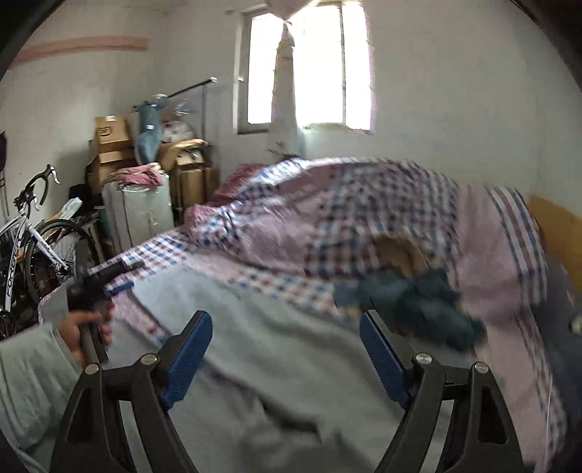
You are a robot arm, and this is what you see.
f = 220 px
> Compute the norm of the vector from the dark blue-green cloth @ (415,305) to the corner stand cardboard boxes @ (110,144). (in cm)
184.9
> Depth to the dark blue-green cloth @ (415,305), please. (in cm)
40.6
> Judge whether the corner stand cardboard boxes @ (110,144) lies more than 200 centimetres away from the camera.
nope
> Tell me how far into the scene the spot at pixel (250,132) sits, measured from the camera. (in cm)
140.4
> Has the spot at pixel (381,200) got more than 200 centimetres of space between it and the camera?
nope
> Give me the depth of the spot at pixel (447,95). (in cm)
75.1
